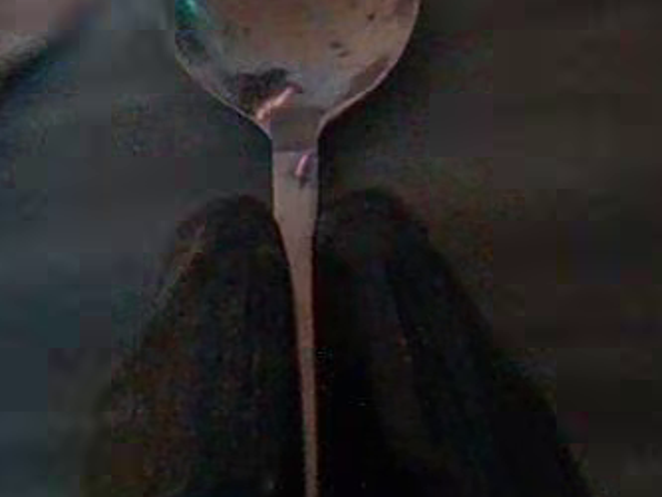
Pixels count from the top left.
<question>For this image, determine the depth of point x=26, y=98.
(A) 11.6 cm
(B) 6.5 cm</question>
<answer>A</answer>
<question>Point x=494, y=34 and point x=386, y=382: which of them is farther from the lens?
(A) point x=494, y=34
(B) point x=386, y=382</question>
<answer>A</answer>
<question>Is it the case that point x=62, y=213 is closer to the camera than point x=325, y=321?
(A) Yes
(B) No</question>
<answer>B</answer>
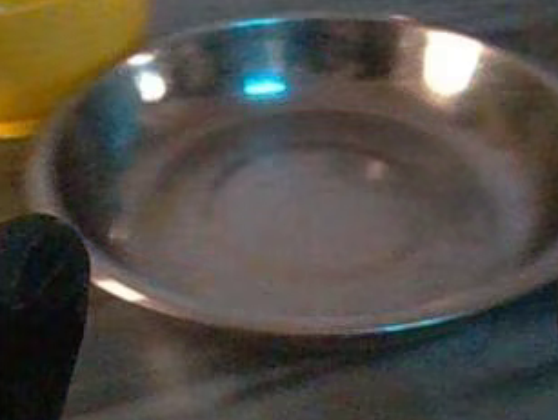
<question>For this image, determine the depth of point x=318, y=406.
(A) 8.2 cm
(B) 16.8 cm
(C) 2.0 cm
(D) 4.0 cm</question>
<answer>B</answer>
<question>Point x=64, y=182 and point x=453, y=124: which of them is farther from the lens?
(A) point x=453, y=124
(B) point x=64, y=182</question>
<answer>A</answer>
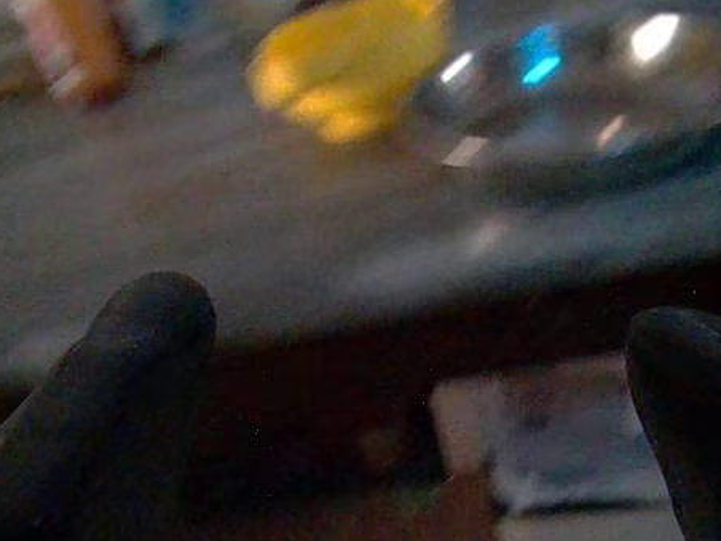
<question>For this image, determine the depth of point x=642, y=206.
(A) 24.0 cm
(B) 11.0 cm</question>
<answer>A</answer>
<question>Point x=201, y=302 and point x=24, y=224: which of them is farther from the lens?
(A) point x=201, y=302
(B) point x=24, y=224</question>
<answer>B</answer>
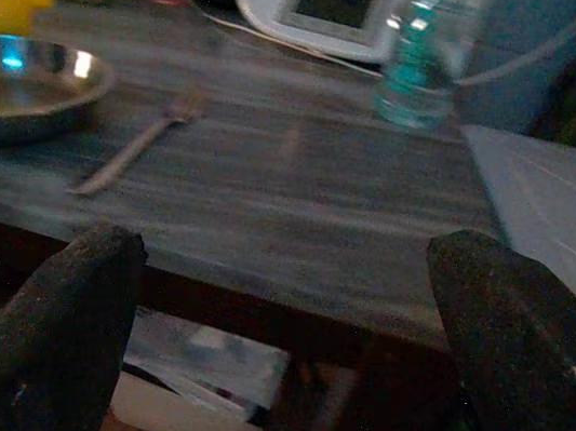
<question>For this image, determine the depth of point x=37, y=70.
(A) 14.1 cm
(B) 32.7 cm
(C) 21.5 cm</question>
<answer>B</answer>
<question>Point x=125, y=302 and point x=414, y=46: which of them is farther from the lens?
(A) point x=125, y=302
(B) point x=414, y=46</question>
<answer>B</answer>
